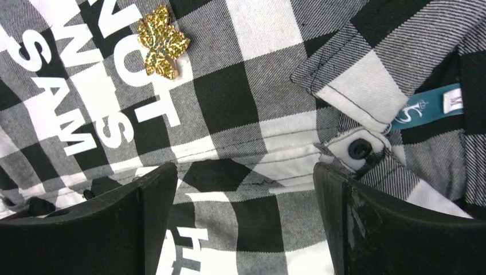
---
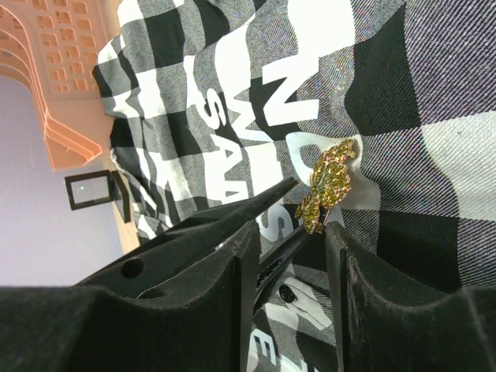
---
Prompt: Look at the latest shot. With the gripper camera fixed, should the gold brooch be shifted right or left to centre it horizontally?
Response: left

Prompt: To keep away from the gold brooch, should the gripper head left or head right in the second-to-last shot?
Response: right

